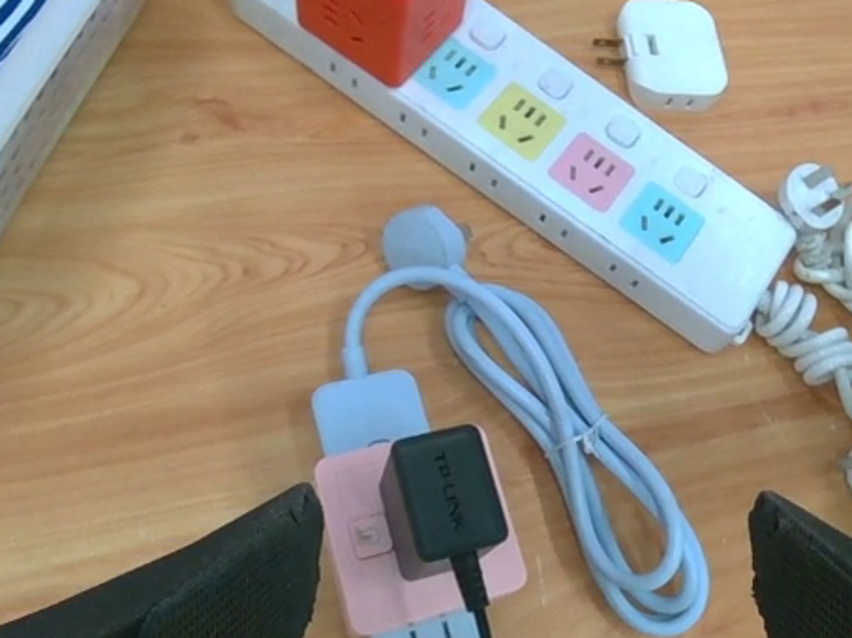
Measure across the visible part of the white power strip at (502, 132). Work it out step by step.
Physical size ≈ 8.2 cm
Endpoints: (468, 181), (558, 54)
Apparent size = √((558 − 468)² + (181 − 54)²) = 156 px
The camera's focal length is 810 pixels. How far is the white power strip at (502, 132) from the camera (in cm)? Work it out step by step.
Distance = focal length × physical size / apparent size = 810 × 8.2 / 156 = 42.6 cm
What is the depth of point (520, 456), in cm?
37.0
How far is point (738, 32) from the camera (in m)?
0.487
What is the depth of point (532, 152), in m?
0.388
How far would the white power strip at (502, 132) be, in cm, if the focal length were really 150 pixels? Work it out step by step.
Distance = focal length × physical size / apparent size = 150 × 8.2 / 156 = 7.9 cm
